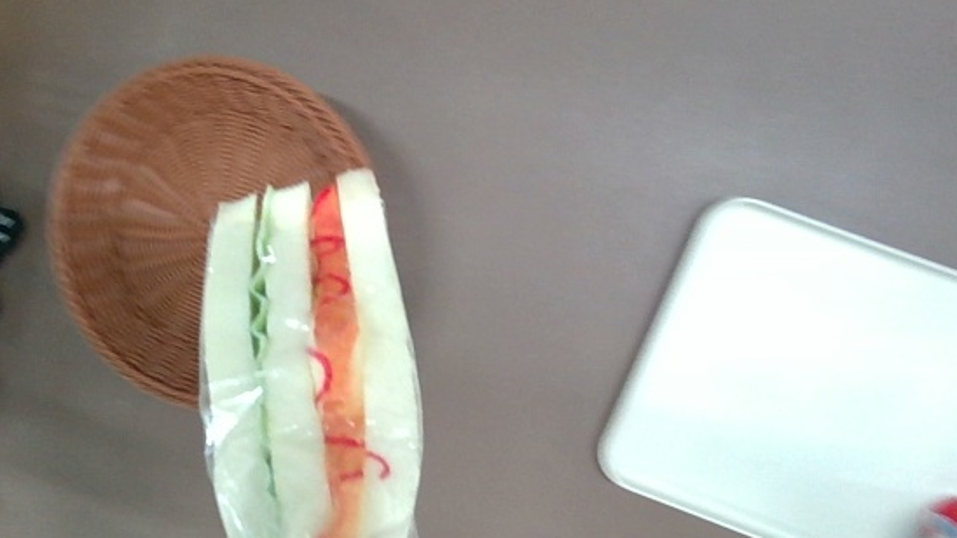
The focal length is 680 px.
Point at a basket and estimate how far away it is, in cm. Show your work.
Position in the image: (201, 131)
Endpoints: (87, 337), (276, 70)
Size in pixels = √((276 − 87)² + (337 − 70)²) = 327 px
Actual size ≈ 28.1 cm
Depth = focal length × actual size ÷ size in pixels = 680 × 28.1 ÷ 327 = 58.4 cm
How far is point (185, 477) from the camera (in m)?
0.65
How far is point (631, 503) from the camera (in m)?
0.59
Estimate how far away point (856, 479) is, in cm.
55.9
